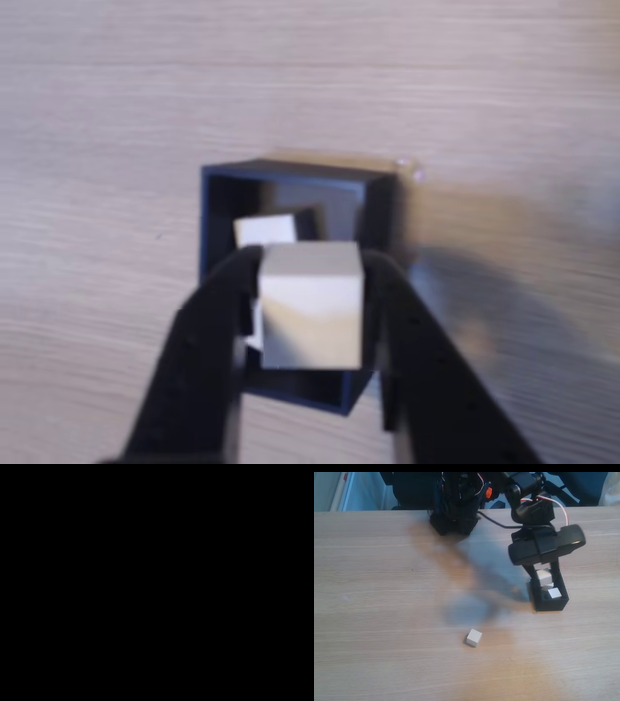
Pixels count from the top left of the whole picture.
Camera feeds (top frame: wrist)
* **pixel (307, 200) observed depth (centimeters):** 17.6
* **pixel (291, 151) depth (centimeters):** 17.8
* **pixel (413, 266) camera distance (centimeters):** 16.7
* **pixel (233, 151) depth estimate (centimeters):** 18.5
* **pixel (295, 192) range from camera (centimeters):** 17.7
